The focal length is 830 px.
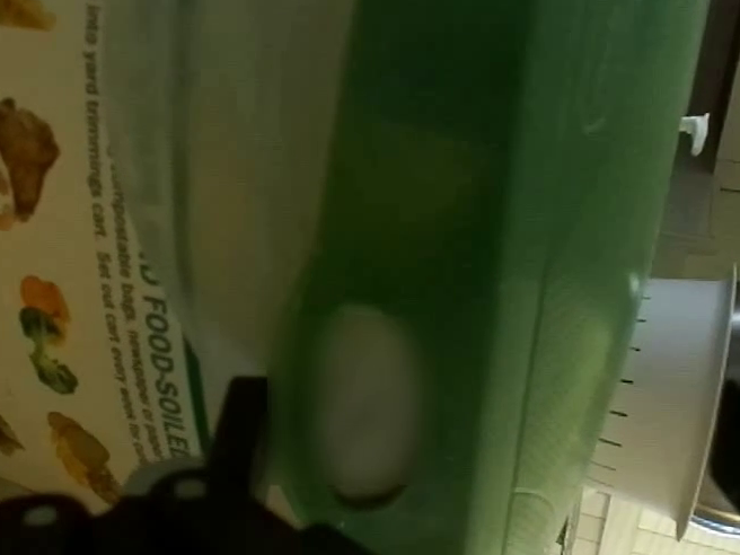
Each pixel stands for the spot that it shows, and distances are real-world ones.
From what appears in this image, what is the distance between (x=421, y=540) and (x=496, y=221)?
0.063m

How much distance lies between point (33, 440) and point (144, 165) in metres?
0.105

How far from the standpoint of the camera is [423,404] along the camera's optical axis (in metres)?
0.143

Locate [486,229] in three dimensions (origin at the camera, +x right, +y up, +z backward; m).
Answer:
(0.018, 0.007, -0.130)

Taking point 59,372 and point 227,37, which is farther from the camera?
point 59,372

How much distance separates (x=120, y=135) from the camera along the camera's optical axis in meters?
0.166

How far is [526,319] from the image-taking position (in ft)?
0.477

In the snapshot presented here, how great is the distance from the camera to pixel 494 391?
14.2 centimetres

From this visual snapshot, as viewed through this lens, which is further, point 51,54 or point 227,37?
point 51,54

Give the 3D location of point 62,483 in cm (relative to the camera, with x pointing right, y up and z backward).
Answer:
(-9.1, -6.1, -23.8)

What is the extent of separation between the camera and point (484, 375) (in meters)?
0.139

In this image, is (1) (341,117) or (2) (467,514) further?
(2) (467,514)

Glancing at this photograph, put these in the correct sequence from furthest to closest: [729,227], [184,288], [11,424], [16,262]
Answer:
[729,227], [11,424], [16,262], [184,288]

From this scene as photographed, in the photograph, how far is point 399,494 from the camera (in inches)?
5.95

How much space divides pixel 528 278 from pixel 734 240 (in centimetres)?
113.5

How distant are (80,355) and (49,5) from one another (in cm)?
8.0

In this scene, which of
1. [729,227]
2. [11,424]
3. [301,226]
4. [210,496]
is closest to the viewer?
[210,496]

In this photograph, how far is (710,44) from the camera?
1.227m

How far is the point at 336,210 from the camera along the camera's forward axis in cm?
13.4

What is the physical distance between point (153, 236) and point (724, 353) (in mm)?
601

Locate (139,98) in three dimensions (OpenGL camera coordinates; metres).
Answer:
(-0.045, 0.035, -0.161)

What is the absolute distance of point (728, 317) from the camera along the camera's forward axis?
0.683 m

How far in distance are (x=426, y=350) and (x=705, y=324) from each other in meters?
0.605
